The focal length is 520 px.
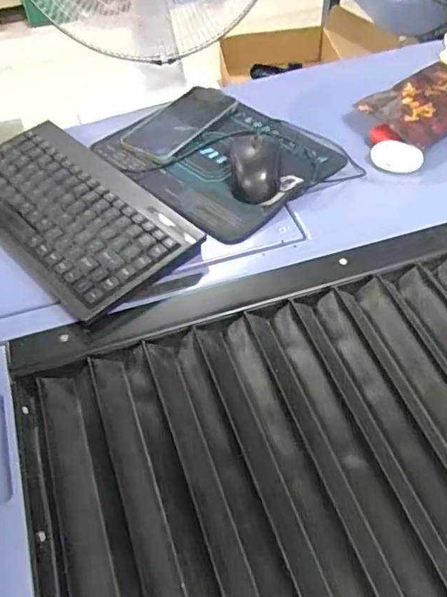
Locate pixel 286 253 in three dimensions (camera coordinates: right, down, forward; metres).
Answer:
(0.066, -0.046, 0.536)

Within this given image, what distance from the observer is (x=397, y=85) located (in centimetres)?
72.1

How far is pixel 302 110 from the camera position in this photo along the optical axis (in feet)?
2.496

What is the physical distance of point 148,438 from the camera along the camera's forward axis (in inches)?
16.63

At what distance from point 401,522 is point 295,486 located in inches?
3.21

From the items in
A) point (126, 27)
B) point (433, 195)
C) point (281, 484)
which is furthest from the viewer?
point (126, 27)

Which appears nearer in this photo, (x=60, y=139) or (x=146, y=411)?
(x=146, y=411)

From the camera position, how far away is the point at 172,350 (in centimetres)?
47.1

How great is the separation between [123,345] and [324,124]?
1.531 feet

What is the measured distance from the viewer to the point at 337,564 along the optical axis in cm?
35.6

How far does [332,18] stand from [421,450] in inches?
49.73

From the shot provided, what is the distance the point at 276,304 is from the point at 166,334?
0.356ft

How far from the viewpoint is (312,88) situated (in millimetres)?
760

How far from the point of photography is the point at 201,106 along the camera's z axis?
0.709 m

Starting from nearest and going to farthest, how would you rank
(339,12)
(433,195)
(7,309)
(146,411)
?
(146,411) < (7,309) < (433,195) < (339,12)

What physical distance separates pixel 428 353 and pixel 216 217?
0.262m

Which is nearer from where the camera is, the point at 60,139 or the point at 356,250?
the point at 356,250

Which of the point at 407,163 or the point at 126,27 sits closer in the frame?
the point at 407,163

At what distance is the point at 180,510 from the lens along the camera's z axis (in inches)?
15.22

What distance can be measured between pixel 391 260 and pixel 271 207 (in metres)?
0.144

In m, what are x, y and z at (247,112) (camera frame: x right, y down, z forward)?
(0.032, -0.247, 0.709)

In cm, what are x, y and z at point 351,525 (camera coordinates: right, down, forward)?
(9.5, 16.7, 36.9)

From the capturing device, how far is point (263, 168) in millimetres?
594
